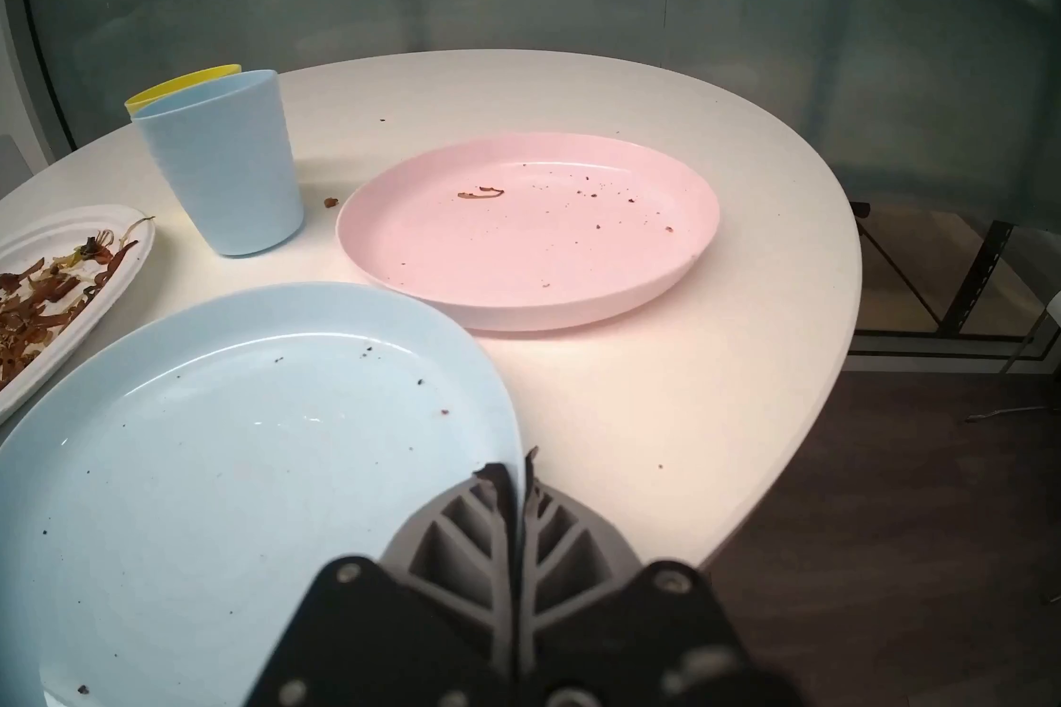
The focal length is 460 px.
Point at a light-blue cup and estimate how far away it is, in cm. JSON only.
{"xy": [217, 135], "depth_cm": 19.3}
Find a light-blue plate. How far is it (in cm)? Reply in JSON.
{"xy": [154, 520], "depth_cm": 12.9}
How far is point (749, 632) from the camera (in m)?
0.748
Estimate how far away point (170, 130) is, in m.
0.184
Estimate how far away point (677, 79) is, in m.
0.489
